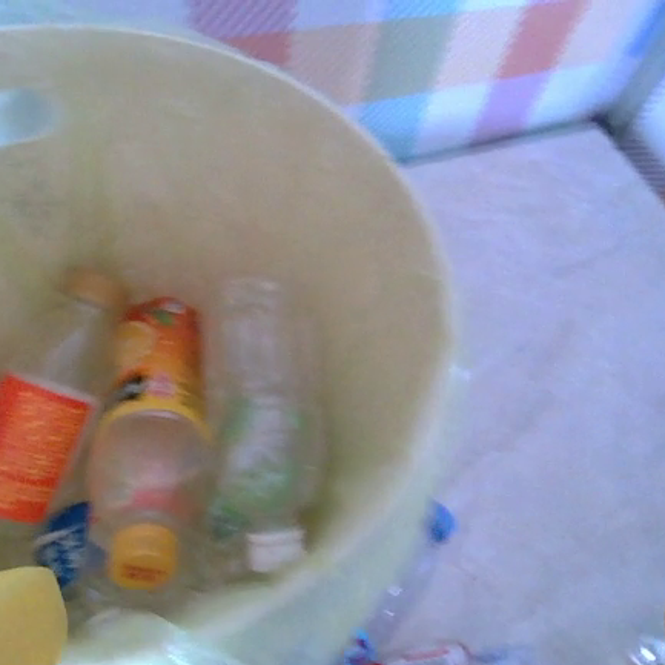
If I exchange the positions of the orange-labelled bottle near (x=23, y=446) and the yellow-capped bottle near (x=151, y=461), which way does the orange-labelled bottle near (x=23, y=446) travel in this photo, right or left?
right
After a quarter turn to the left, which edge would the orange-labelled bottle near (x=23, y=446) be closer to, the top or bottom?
bottom
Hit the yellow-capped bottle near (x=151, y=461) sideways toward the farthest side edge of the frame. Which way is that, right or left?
right
